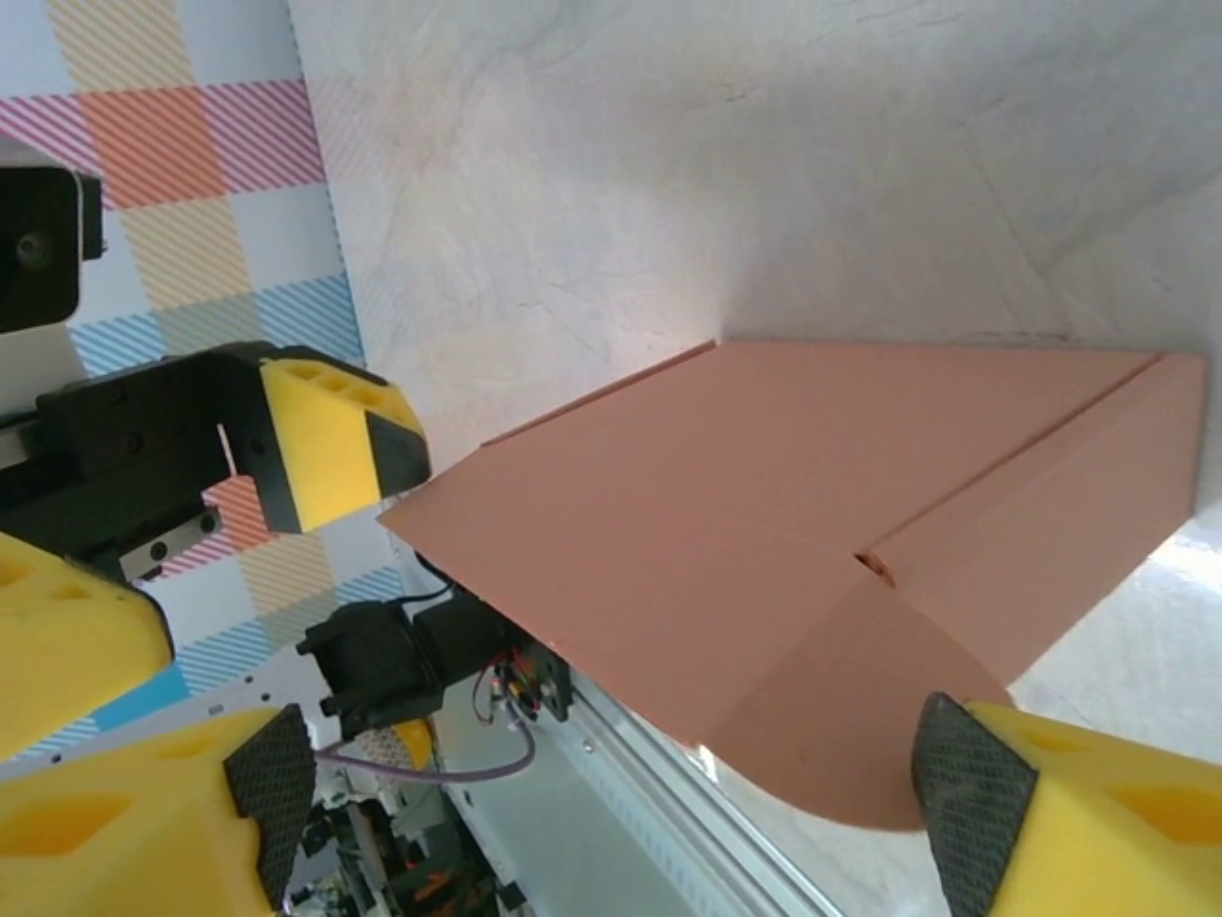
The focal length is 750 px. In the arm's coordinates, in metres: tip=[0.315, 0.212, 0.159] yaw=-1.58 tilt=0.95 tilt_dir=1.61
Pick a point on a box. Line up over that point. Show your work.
Box: at (821, 516)
Where the gripper would land: (806, 631)
Error right in the image ≈ -0.022 m
Error up in the image ≈ -0.002 m
Image right, in the arm's axes = (cos(yaw), sin(yaw)) = (cos(-1.58), sin(-1.58)) = (-0.009, -1.000)
Image up, in the arm's axes = (-sin(yaw), cos(yaw)) = (1.000, -0.009)
Move = error right * image right + error up * image up = -0.022 * (-0.009, -1.000) + (-0.002) * (1.000, -0.009) = (-0.002, 0.022) m
New position = tip + move = (0.315, 0.212) + (-0.002, 0.022) = (0.313, 0.234) m
Distance to move = sqrt((-0.002)^2 + 0.022^2) = 0.022 m
Lined up to begin with (within 0.02 m)? 0.022 >= 0.02, so no
